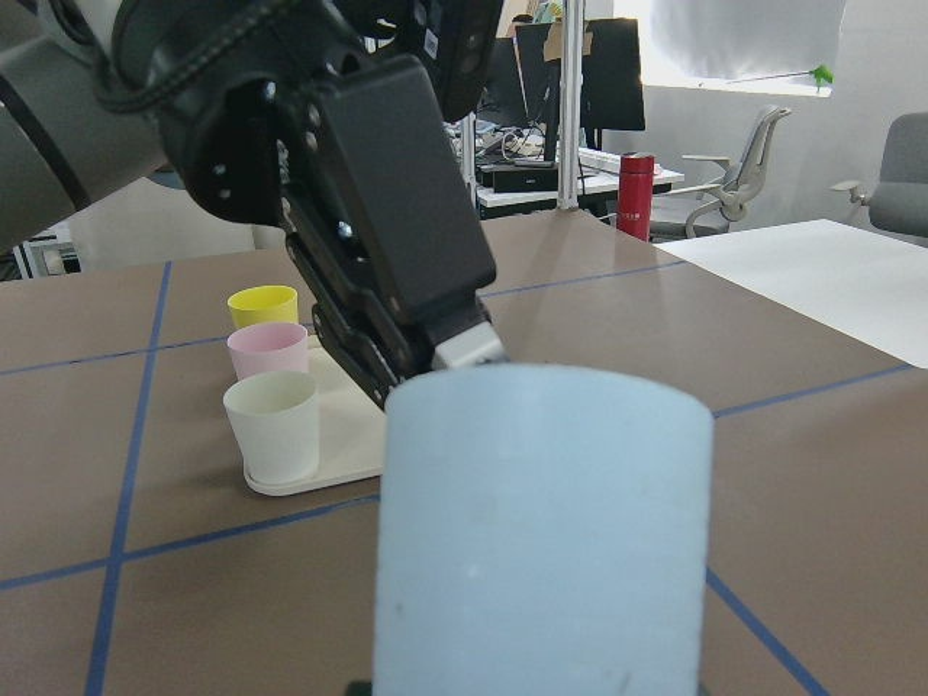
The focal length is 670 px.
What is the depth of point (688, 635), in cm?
11.7
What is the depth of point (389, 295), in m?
0.209
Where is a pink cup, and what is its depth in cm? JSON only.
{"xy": [276, 347], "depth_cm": 68.5}
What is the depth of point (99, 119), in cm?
26.1
